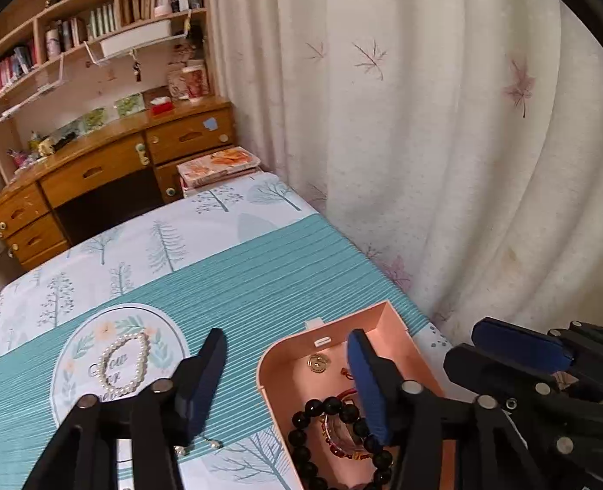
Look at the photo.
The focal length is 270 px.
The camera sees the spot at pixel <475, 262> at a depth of 11.2 inches.
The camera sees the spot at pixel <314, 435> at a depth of 7.0 inches.
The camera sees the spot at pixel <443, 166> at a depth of 12.6 inches.
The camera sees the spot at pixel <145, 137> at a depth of 32.1 inches.
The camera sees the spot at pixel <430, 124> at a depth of 12.0 inches.
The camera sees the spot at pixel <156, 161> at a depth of 34.9 inches.
